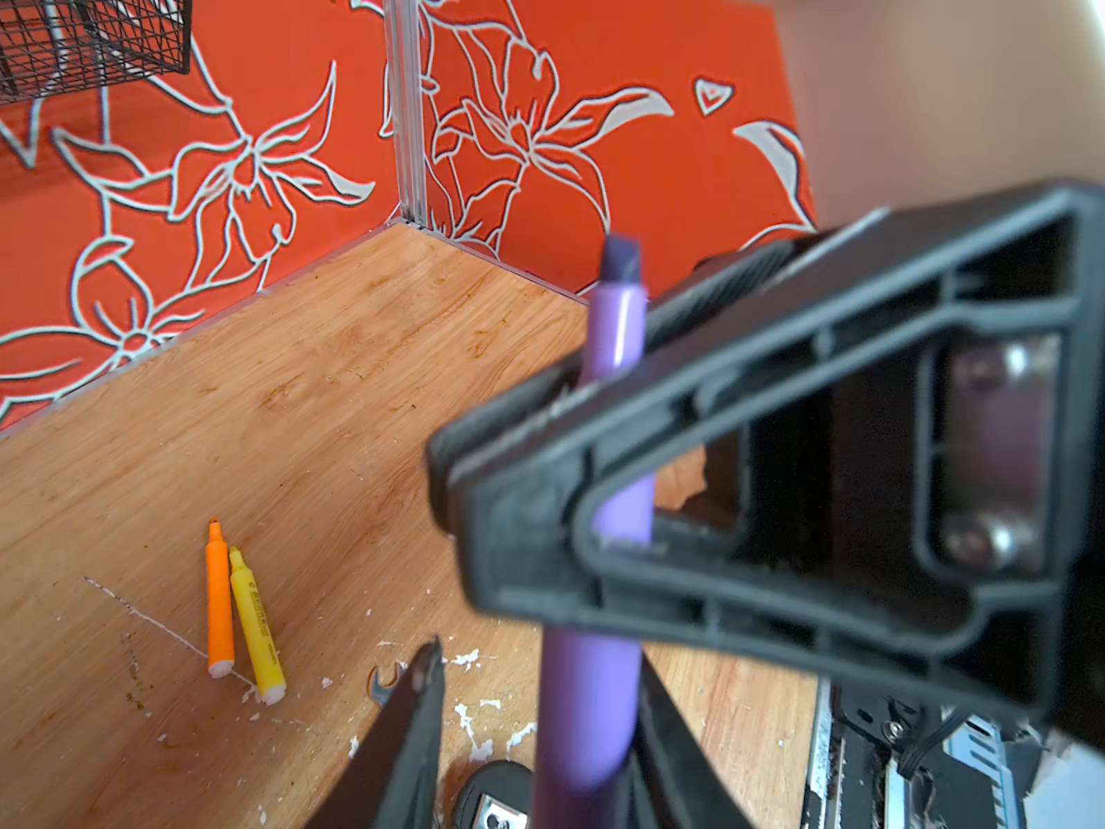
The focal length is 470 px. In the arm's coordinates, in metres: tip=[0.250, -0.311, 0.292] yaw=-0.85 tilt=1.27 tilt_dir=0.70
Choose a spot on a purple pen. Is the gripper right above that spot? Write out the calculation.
Purple pen: at (608, 703)
Where the gripper would land: below the picture
Error right in the picture ≈ 0.011 m
Error up in the picture ≈ -0.013 m (measured parallel to the ground, though from here the point appears above the landing spot)
Picture right, in the arm's axes = (cos(yaw), sin(yaw)) = (cos(-0.85), sin(-0.85)) = (0.660, -0.751)
Picture up, in the arm's axes = (-sin(yaw), cos(yaw)) = (0.751, 0.660)
Move = error right × picture right + error up × picture up = 0.011 × (0.660, -0.751) + (-0.013) × (0.751, 0.660) = (-0.003, -0.017) m
Goal = tip + move = (0.250, -0.311) + (-0.003, -0.017) = (0.247, -0.328) m
Length of the move = √((-0.003)² + (-0.017)²) = 0.017 m
Lined up (within 0.02 m)? 0.017 < 0.02, so yes
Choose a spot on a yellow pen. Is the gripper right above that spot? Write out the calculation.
Yellow pen: at (271, 686)
Where the gripper would land: below the picture
Error right in the picture ≈ -0.147 m
Error up in the picture ≈ 0.071 m
Picture right, in the arm's axes = (cos(yaw), sin(yaw)) = (cos(-0.85), sin(-0.85)) = (0.660, -0.751)
Picture up, in the arm's axes = (-sin(yaw), cos(yaw)) = (0.751, 0.660)
Move = error right × picture right + error up × picture up = -0.147 × (0.660, -0.751) + 0.071 × (0.751, 0.660) = (-0.044, 0.157) m
Goal = tip + move = (0.250, -0.311) + (-0.044, 0.157) = (0.206, -0.154) m
Length of the move = √((-0.044)² + 0.157²) = 0.163 m
Lined up (within 0.02 m)? 0.163 ≥ 0.02, so no
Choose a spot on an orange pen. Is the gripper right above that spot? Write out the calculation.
Orange pen: at (216, 550)
Where the gripper would land: below the picture
Error right in the picture ≈ -0.222 m
Error up in the picture ≈ 0.160 m
Picture right, in the arm's axes = (cos(yaw), sin(yaw)) = (cos(-0.85), sin(-0.85)) = (0.660, -0.751)
Picture up, in the arm's axes = (-sin(yaw), cos(yaw)) = (0.751, 0.660)
Move = error right × picture right + error up × picture up = -0.222 × (0.660, -0.751) + 0.160 × (0.751, 0.660) = (-0.026, 0.272) m
Goal = tip + move = (0.250, -0.311) + (-0.026, 0.272) = (0.224, -0.039) m
Length of the move = √((-0.026)² + 0.272²) = 0.273 m
Lined up (within 0.02 m)? 0.273 ≥ 0.02, so no
